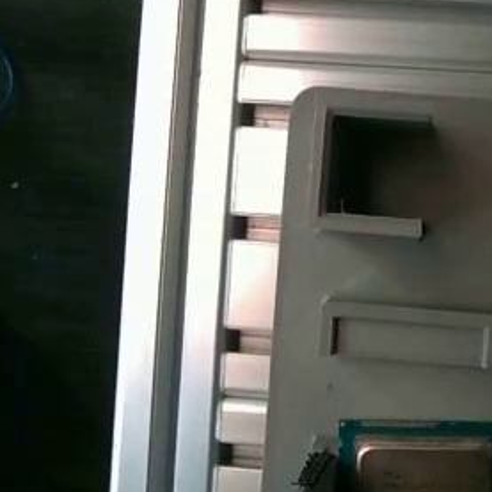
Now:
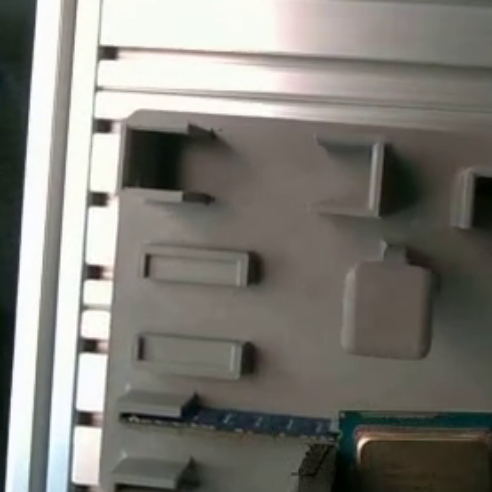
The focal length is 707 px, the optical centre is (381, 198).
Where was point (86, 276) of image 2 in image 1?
[224, 346]
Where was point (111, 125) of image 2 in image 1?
[257, 115]
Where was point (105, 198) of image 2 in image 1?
[254, 226]
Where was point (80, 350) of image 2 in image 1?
[216, 461]
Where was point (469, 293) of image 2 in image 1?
out of view
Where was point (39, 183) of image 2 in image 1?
[154, 205]
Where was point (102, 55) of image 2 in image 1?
[249, 9]
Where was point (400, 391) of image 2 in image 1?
out of view
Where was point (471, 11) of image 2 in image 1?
out of view
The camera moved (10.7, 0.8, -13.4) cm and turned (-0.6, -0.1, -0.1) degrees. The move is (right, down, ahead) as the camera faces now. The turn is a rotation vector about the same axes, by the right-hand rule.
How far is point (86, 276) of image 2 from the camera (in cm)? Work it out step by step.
In image 1: (224, 346)
Lens distortion: small
Corrected for the turn = (224, 346) rotated by (0.6, 0.1, 0.1) degrees = (225, 338)
Parallax in x = 225 - 86 = 139 px
Pixels from centre = 225 - 381 = -156 px
Depth = (focal length * move right - pixels from centre * move ahead) / parallax = (707 * 10.7 - (-156) * (-13.4)) / 139 = (7564.9 - 2090.4) / 139 = 5474.5 / 139 = 39.4 cm
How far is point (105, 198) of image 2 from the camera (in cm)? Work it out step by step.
In image 1: (254, 226)
Lens distortion: small
Corrected for the turn = (254, 226) rotated by (0.6, 0.1, 0.1) degrees = (255, 218)
Parallax in x = 255 - 105 = 150 px
Pixels from centre = 255 - 381 = -126 px
Depth = (focal length * move right - pixels from centre * move ahead) / parallax = (707 * 10.7 - (-126) * (-13.4)) / 150 = (7564.9 - 1688.4) / 150 = 5876.5 / 150 = 39.2 cm
